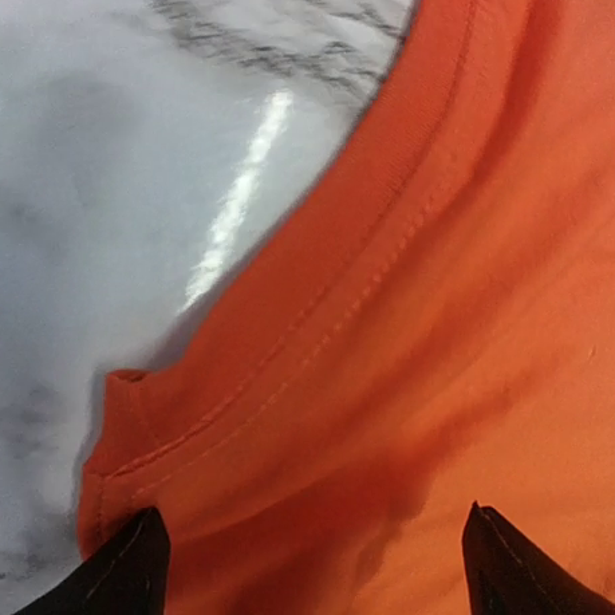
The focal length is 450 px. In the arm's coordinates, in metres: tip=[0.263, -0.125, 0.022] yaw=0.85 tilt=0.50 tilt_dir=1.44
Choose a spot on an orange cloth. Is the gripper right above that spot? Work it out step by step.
Orange cloth: at (485, 319)
Spot straight below the gripper: (291, 505)
Gap right in the picture ≈ 0.058 m
Gap up in the picture ≈ 0.043 m
Picture right, in the arm's axes = (cos(yaw), sin(yaw)) = (cos(0.85), sin(0.85)) = (0.660, 0.751)
Picture up, in the arm's axes = (-sin(yaw), cos(yaw)) = (-0.751, 0.660)
Move = gap right * picture right + gap up * picture up = 0.058 * (0.660, 0.751) + 0.043 * (-0.751, 0.660) = (0.006, 0.072) m
New position = tip + move = (0.263, -0.125) + (0.006, 0.072) = (0.269, -0.053) m
Distance to move = sqrt(0.006^2 + 0.072^2) = 0.072 m
Lined up (within 0.02 m)? 0.072 >= 0.02, so no
